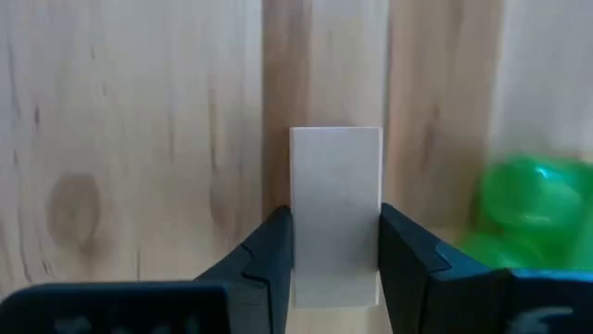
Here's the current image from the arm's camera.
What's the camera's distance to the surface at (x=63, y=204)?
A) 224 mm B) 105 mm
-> B
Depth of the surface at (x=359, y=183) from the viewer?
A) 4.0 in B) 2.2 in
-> A
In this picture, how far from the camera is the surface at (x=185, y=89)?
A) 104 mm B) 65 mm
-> A
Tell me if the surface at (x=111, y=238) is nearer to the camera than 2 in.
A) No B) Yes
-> A
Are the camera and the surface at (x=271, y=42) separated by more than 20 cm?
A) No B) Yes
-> A
